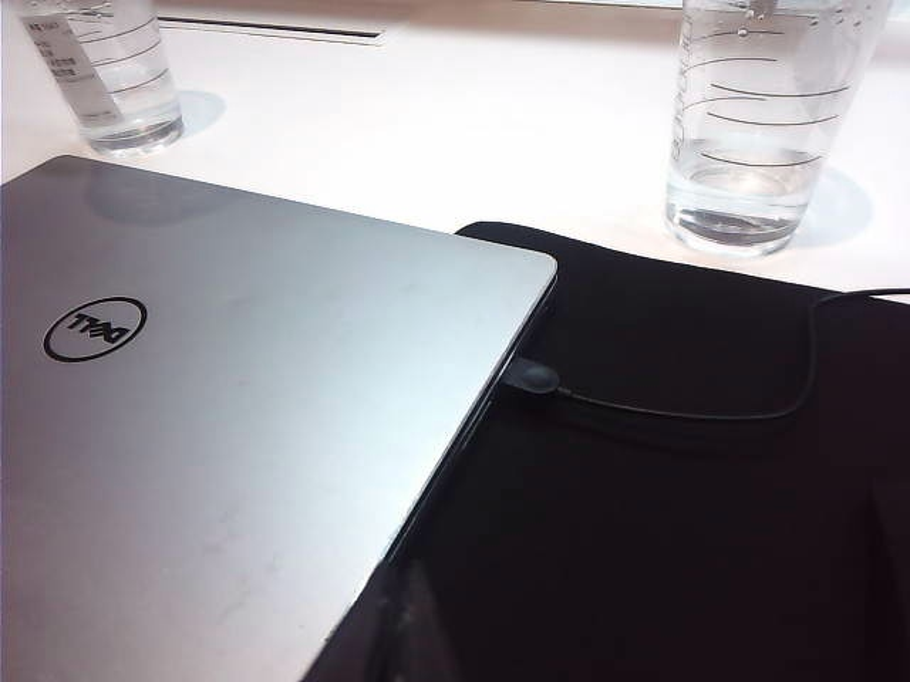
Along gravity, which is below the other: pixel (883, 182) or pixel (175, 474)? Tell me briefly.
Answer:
It's pixel (883, 182).
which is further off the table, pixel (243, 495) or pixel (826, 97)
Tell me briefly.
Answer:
It's pixel (826, 97).
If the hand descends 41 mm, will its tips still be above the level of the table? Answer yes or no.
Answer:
yes
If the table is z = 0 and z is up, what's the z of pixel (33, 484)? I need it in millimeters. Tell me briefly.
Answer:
Its height is 23 mm.
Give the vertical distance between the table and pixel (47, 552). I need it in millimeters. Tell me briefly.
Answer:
Its height is 23 mm.
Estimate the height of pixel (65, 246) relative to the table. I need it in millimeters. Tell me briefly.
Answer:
Its height is 24 mm.
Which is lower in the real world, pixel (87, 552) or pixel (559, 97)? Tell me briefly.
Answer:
It's pixel (559, 97).
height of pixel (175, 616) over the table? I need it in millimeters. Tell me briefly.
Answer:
Its height is 23 mm.
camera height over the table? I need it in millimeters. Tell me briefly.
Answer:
The camera is at 190 mm.
